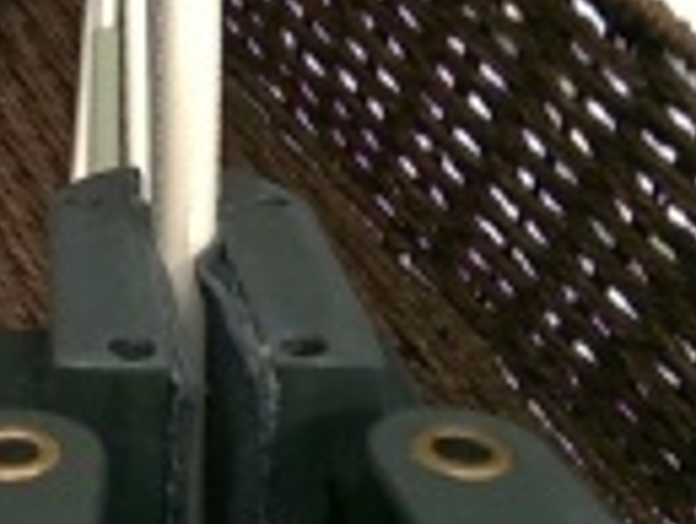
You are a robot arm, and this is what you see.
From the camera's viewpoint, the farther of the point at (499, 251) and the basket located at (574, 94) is the point at (499, 251).
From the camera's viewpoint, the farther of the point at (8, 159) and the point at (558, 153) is the point at (8, 159).
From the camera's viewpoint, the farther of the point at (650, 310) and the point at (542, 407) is the point at (542, 407).
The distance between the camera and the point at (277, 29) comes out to thirty-four centimetres.
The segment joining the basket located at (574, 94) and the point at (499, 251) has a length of six centimetres.
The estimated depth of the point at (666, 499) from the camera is thirty centimetres.
